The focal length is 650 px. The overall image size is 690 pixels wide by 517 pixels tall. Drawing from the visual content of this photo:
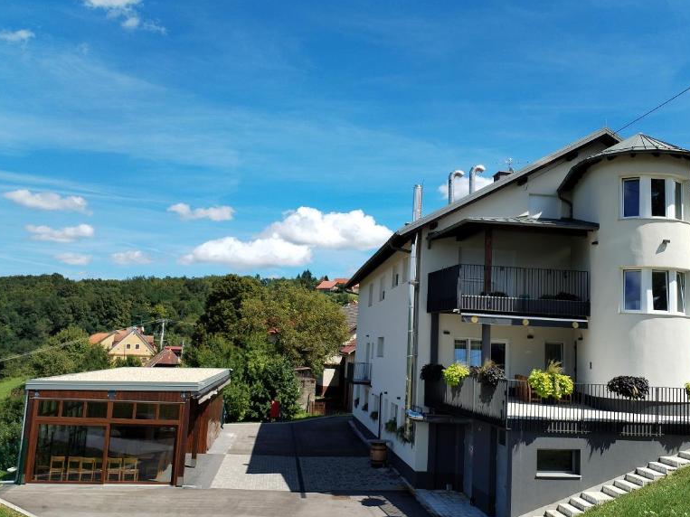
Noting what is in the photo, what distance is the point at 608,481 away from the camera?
1496cm

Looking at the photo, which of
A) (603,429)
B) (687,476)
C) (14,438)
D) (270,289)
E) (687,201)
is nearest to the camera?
(687,476)

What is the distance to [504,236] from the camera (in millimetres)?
20581

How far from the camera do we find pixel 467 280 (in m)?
18.6

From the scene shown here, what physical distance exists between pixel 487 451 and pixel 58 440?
40.4 feet

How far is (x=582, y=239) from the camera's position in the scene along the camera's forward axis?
65.3 ft

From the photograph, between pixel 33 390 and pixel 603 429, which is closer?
pixel 603 429

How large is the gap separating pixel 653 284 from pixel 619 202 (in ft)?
8.25

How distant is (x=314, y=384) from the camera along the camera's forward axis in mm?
43026

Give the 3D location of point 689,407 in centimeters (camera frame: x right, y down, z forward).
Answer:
(872, 377, 1595)

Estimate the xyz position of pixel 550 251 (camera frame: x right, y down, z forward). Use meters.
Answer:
(6.71, -0.22, 20.74)

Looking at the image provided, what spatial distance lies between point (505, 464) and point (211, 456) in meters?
12.7

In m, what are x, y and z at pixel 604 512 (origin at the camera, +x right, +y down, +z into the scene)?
(4.97, 4.86, 12.21)

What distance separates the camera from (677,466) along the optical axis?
14.3 meters

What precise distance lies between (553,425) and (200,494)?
9.86 meters

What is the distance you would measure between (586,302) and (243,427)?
20.2m

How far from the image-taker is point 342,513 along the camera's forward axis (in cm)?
1644

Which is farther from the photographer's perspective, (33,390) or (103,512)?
(33,390)

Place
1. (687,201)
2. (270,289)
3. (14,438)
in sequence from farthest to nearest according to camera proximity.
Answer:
(270,289), (14,438), (687,201)

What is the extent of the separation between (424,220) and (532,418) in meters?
7.06

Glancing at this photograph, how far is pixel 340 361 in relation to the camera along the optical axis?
4962 centimetres

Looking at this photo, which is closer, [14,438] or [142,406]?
[142,406]

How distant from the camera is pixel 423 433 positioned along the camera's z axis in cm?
1918
